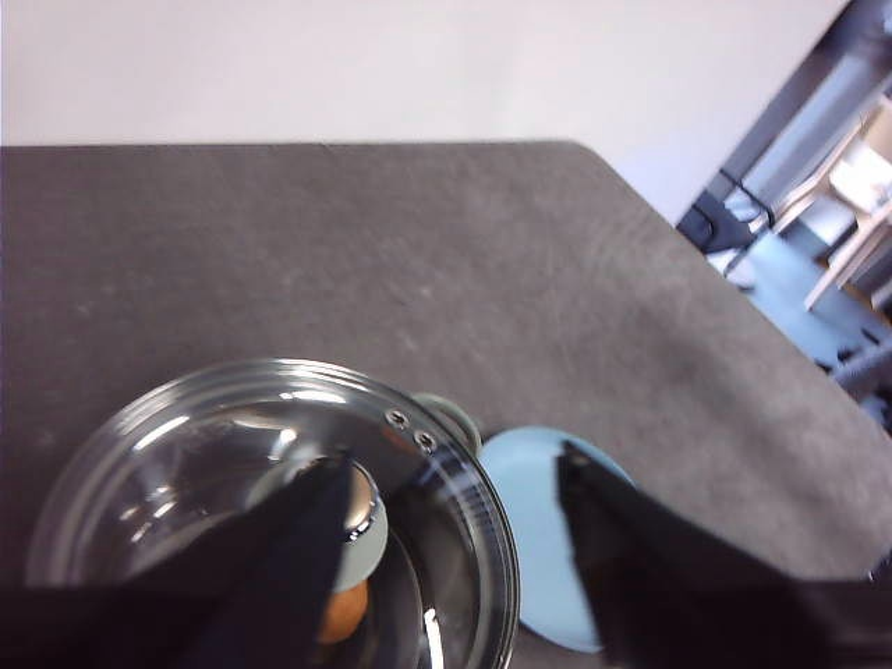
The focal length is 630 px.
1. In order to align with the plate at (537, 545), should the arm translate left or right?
right
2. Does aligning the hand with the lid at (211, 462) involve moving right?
no
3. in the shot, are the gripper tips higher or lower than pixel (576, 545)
higher
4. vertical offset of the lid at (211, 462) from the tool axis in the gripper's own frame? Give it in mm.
134 mm down
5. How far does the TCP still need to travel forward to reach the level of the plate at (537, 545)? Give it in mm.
331 mm
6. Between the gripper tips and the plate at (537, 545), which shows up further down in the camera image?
the plate at (537, 545)
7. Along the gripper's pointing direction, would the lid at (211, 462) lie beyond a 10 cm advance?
yes
